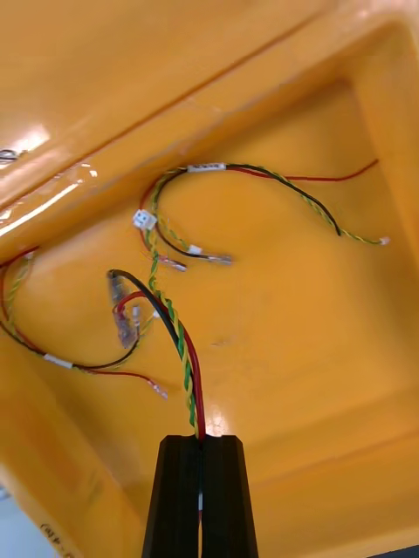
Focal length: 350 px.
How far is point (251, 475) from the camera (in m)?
0.30
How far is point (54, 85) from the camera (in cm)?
21.5
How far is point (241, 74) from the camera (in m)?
0.15
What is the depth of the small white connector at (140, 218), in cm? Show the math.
True size ≈ 1.5 cm
Endpoints: (134, 214), (153, 227)
Size in pixels = √((153 - 134)² + (227 - 214)²) = 23 px
Distance = focal length × true size / size in pixels = 350 × 1.5 / 23 = 22.8 cm
